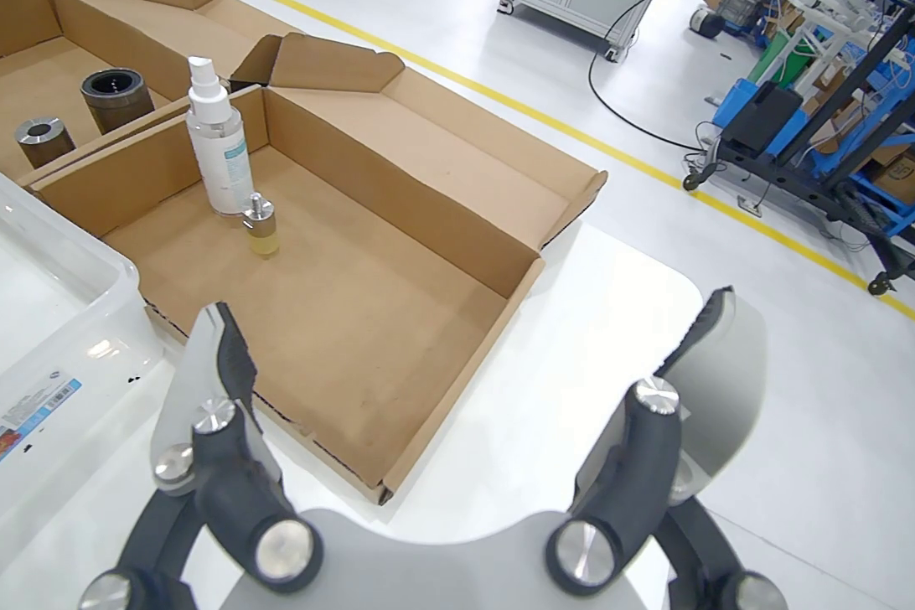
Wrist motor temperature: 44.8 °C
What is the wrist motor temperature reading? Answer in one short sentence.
The wrist motor temperature is 44.8 °C.
Compared to 2.6 cm, is the bottle at (216, 145) wider?
Yep.
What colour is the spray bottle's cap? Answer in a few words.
White.
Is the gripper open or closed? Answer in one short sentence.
The gripper is open.
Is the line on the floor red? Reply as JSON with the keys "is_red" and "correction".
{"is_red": false, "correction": "The line on the floor is yellow."}
